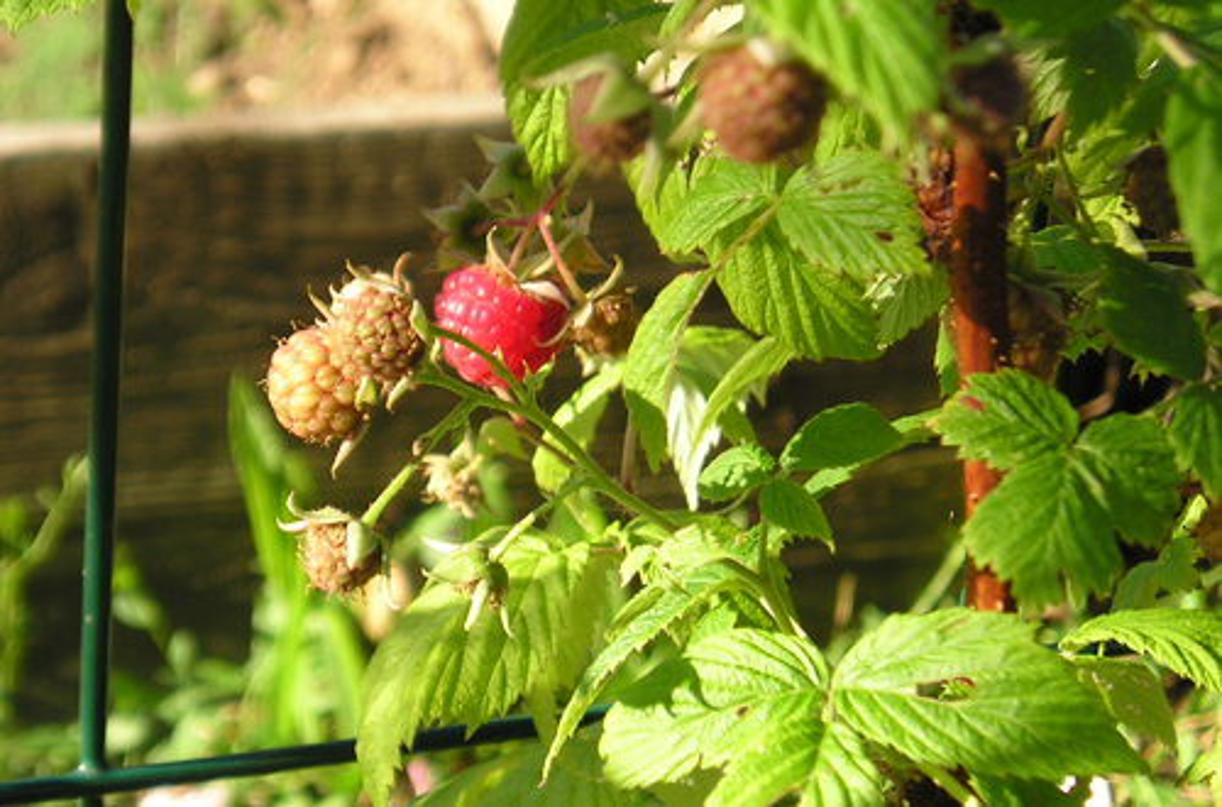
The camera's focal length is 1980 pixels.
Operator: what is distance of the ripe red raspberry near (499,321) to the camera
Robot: It's about 33.9 centimetres away.
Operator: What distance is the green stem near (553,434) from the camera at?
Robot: About 32.3 centimetres from the camera.
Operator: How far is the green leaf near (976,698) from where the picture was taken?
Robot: Somewhere near 26.6 centimetres.
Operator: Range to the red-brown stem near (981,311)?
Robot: 27.7 centimetres.
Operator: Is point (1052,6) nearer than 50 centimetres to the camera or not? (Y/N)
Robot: Y
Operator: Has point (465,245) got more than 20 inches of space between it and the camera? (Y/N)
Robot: N
